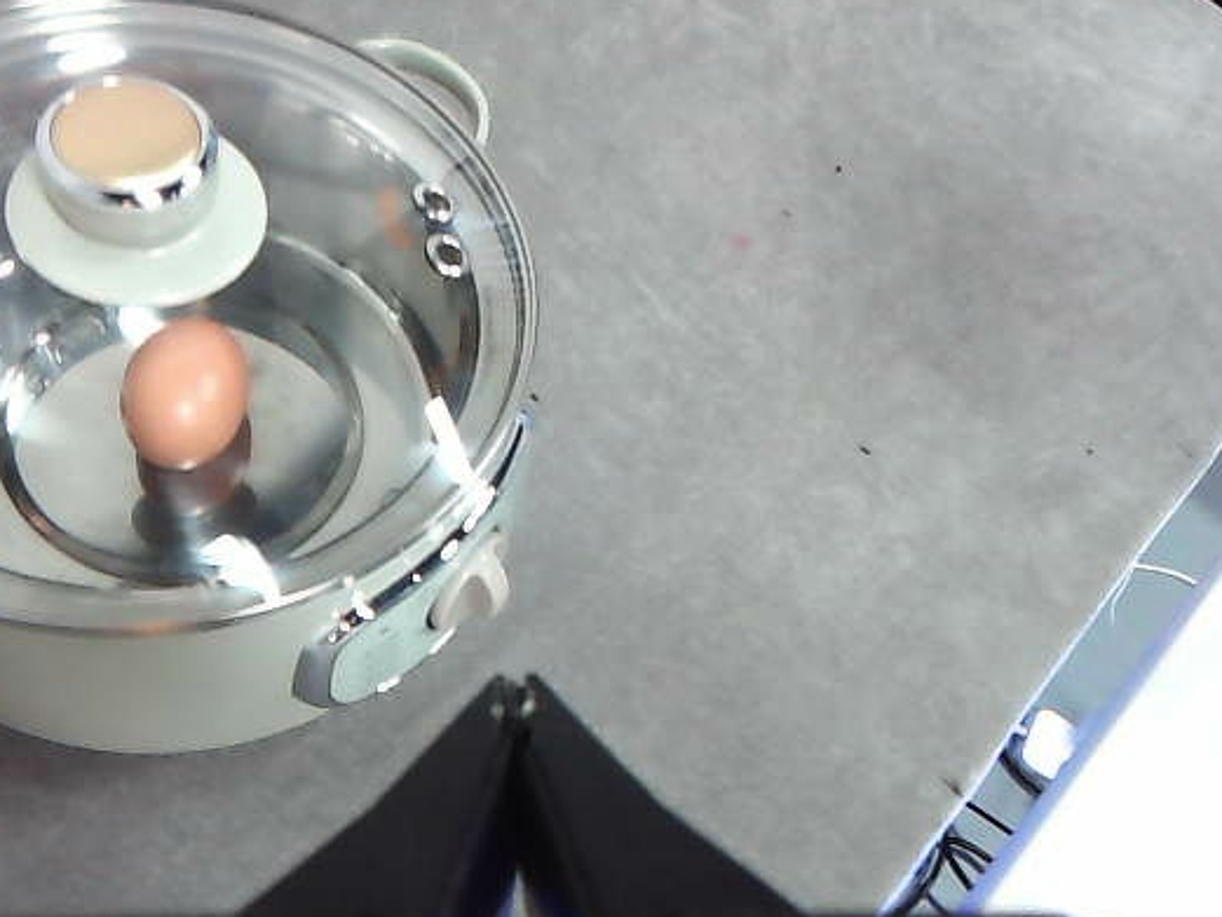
[request] distance from the egg at (x=186, y=383) to the lid at (x=71, y=177)? A rough figure will do.
[reply] 10 cm.
[request] please estimate depth for the lid
A rough figure will do.
[reply] 28 cm.
[request] Quick one: is the egg under 10 cm wide?
[reply] Yes.
[request] Please report the distance between the lens and the egg. A rough figure will do.
[reply] 36 cm.
